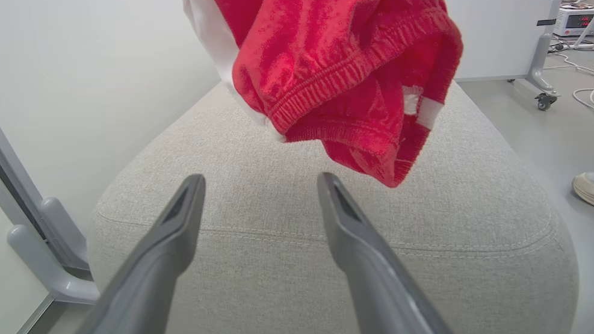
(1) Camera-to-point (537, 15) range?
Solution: 47.1 inches
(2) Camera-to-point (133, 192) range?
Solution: 14.0 inches
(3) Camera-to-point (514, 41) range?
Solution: 49.7 inches
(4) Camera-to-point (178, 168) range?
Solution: 14.6 inches
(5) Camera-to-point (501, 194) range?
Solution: 11.4 inches
